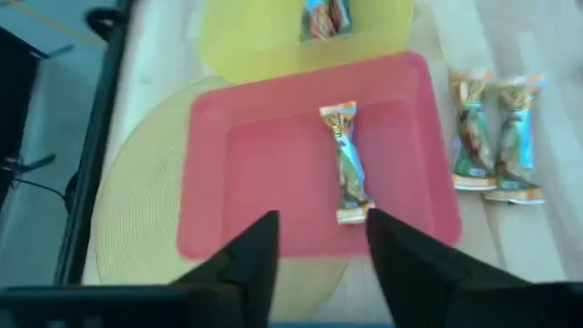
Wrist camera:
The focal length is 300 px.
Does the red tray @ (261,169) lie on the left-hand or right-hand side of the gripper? Left.
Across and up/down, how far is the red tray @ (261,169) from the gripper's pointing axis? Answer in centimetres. 5.0 cm left and 6.9 cm down.
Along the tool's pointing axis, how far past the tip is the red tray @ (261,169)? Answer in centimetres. 23.9 cm.
